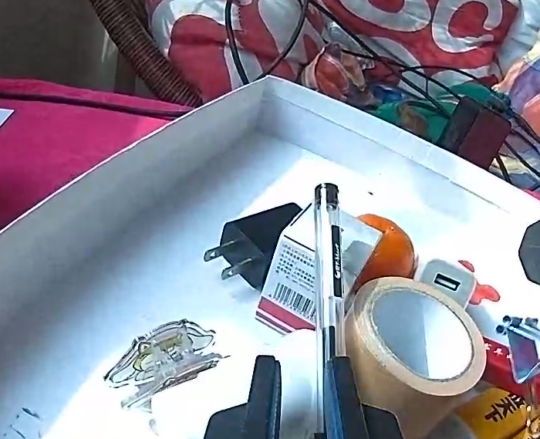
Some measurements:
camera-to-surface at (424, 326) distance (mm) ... 162
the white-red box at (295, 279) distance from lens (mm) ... 178
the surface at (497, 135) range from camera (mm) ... 381
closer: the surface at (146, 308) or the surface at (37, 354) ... surface at (37, 354)
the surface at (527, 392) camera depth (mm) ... 175
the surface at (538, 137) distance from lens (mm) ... 555
